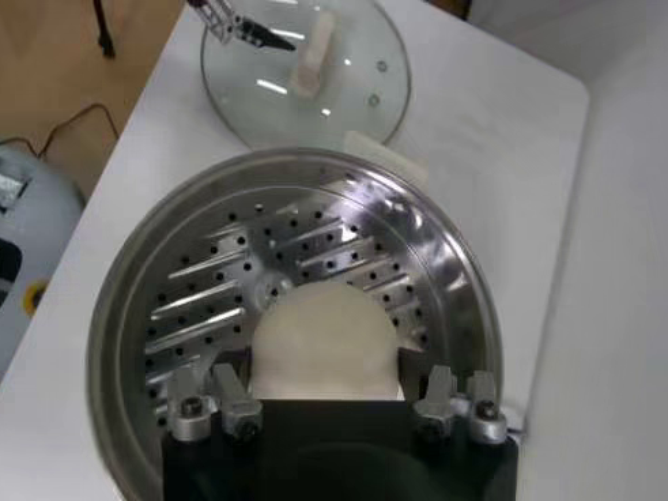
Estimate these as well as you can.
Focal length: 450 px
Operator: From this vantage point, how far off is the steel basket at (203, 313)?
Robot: ~36.3 cm
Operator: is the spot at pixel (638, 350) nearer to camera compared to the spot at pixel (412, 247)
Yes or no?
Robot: no
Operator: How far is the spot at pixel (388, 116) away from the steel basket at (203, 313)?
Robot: ~38.5 cm
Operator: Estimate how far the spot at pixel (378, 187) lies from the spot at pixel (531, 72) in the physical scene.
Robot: ~47.8 cm
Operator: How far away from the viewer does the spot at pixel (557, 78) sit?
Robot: ~71.7 cm
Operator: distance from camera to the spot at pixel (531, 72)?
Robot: ~70.5 cm
